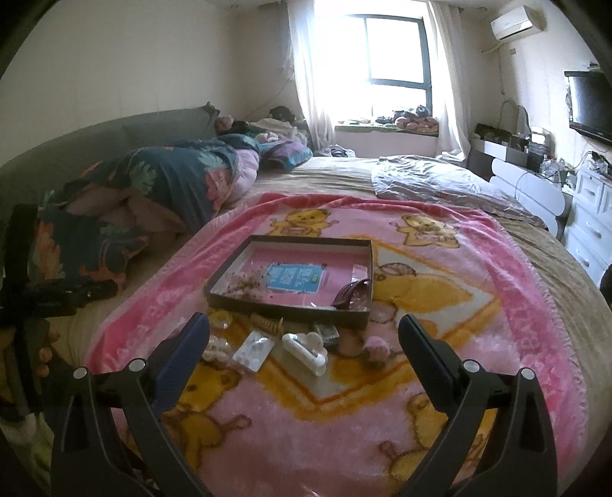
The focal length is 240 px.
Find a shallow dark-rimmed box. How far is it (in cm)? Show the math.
Pixel: (343, 259)
Edges: (213, 274), (372, 285)
Apparent size = √((372 − 213)² + (285 − 274)²) = 159 px
Actual size ≈ 31.5 cm
Distance from the camera = focal length × actual size / apparent size = 240 × 31.5 / 159 = 47.5 cm
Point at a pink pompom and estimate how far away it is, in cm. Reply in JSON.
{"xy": [379, 351], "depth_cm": 28.0}
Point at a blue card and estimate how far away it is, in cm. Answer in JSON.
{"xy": [302, 278], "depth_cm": 46.7}
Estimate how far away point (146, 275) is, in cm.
54.7
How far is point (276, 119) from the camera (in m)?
2.338
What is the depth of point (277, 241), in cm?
57.1
